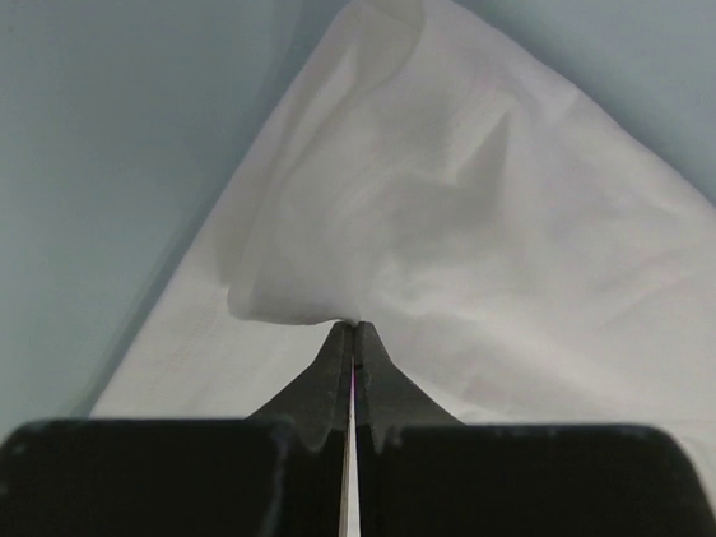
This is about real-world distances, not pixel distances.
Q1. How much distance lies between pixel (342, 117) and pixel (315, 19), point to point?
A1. Roughly 2.7 centimeters in a straight line.

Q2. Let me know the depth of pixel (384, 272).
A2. About 16.9 centimeters from the camera.

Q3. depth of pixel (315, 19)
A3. About 12.3 centimeters from the camera.

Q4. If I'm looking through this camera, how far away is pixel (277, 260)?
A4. 15.8 centimeters from the camera.

